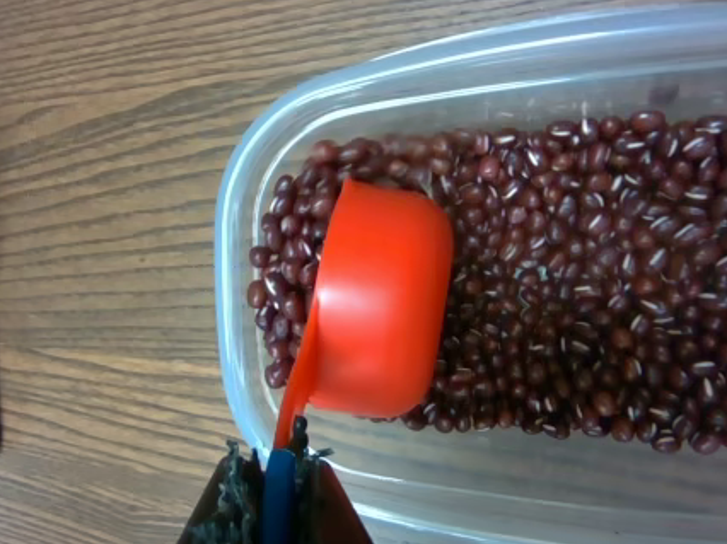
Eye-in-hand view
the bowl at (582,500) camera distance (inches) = 7.4
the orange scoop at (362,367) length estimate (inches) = 2.3
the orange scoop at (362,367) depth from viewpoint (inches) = 5.3
